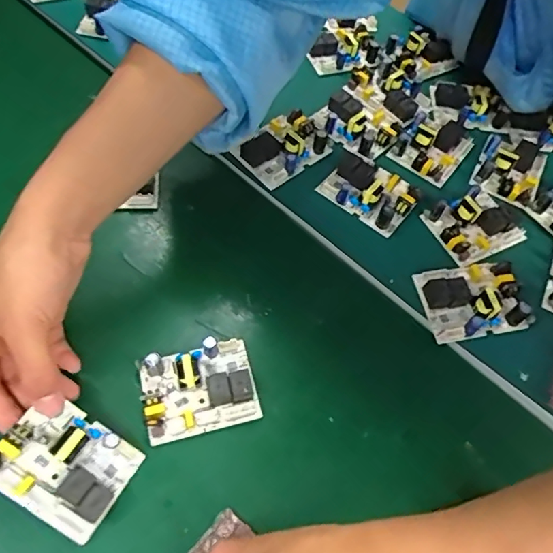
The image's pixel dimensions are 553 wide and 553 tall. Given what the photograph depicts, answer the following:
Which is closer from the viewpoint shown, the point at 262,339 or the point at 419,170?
the point at 262,339

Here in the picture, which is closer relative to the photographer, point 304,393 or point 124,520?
point 124,520

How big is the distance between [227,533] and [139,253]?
236 millimetres

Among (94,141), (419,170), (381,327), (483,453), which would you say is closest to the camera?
(94,141)

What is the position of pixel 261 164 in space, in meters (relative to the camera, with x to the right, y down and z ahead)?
(-0.014, -0.105, 0.462)

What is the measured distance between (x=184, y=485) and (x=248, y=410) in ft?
0.215

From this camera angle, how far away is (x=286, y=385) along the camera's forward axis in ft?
1.245

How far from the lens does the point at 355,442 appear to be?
1.197 ft

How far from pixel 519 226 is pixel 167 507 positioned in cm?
37.4

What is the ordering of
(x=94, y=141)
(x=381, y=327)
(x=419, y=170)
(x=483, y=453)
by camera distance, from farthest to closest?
(x=419, y=170) > (x=381, y=327) > (x=483, y=453) > (x=94, y=141)

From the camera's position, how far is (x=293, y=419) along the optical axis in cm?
36.6

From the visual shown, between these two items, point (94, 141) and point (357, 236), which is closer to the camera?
point (94, 141)

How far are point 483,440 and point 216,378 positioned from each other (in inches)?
8.01

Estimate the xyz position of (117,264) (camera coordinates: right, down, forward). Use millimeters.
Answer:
(-138, -10, 433)

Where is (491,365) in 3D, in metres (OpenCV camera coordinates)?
(0.170, 0.070, 0.391)

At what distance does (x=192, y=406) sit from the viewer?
1.194 ft

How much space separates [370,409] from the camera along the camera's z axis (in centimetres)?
37.8

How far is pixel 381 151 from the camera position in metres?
0.493

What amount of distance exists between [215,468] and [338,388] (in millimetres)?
108

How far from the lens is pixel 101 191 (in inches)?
12.39

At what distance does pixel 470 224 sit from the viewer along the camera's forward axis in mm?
447

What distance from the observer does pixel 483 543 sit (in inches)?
8.86

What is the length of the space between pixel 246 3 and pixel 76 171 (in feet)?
0.486
